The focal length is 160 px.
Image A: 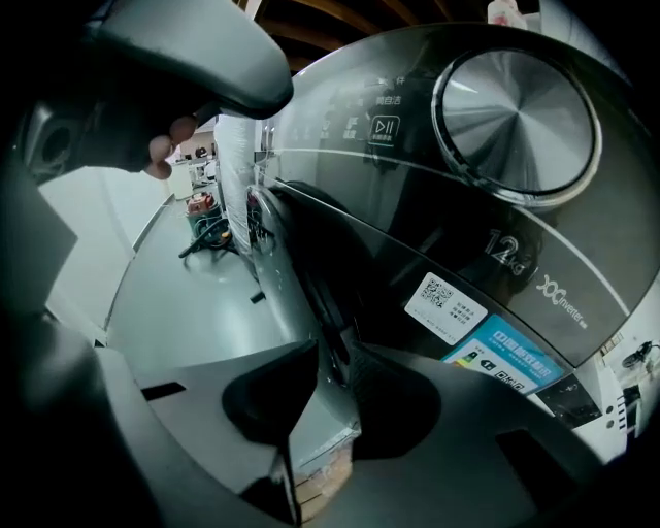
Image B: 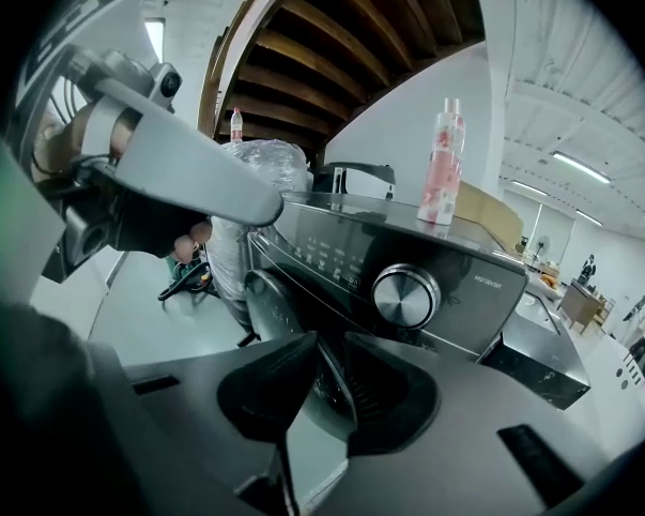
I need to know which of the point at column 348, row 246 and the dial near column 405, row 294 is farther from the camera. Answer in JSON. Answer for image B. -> {"value": "point at column 348, row 246"}
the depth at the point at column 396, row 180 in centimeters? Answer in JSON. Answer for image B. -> {"value_cm": 137.6}
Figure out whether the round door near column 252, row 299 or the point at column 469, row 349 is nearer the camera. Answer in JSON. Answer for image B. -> {"value": "point at column 469, row 349"}
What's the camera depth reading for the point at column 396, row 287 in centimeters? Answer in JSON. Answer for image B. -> {"value_cm": 14.3}
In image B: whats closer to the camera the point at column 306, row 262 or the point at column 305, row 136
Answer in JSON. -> {"value": "point at column 306, row 262"}
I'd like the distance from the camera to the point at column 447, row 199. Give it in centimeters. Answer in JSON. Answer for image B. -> {"value_cm": 20.3}
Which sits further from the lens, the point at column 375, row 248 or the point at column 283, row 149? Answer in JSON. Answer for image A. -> {"value": "point at column 283, row 149"}
